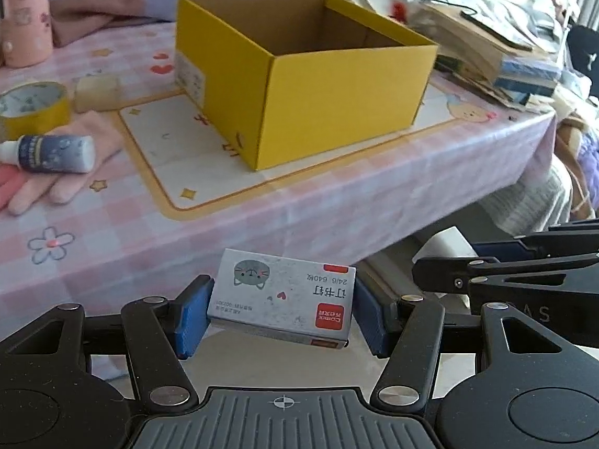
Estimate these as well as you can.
**When you look at this photo, can you tell me which of the two, the small staple box or the table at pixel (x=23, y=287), is positioned farther away from the camera that took it?**
the table

**Give an estimate of the overall length of the small staple box. A rough figure will do. Don't use digits.**
two inches

**What's the 3D distance the table to the small staple box at pixel (x=282, y=305)? A rough figure will do. Don't use digits.**
eight inches

